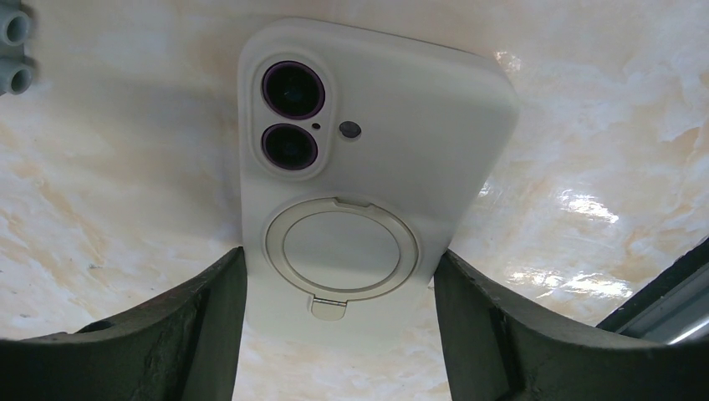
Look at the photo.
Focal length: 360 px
Prompt: which is deeper the surface at (302, 124) or the surface at (429, 304)
Response: surface at (429, 304)

Prompt: Please report the distance between the lens and the surface at (63, 32). Answer in centimetres. Round it. Number only.
Response: 10

Prompt: From where the camera is, is the surface at (342, 101) the more distant one compared to the surface at (38, 182)?
Response: no

Prompt: If I'm looking through this camera, how far away is the surface at (215, 307)? Answer in centimetres. Round it. Number only.
Response: 10

